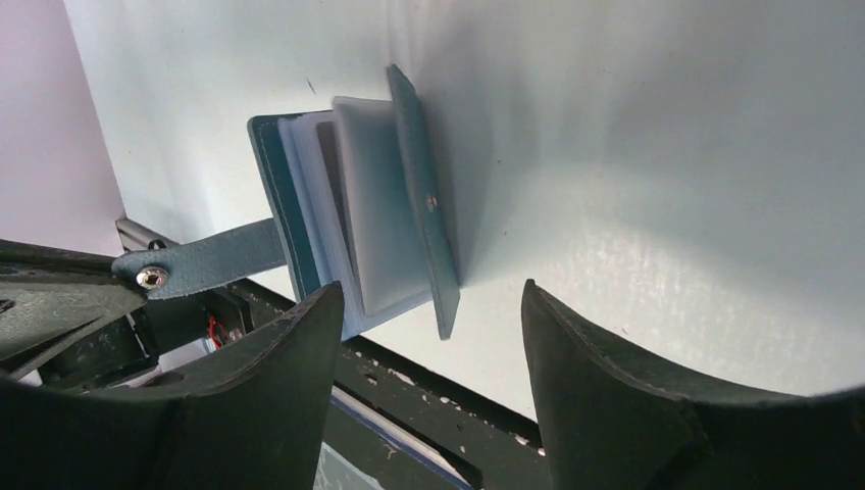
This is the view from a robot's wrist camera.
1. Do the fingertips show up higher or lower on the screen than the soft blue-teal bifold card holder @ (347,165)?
lower
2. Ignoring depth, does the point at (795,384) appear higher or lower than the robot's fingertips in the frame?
lower
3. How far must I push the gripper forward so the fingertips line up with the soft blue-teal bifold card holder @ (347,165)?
0.059 metres
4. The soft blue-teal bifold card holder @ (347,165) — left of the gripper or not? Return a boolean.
true
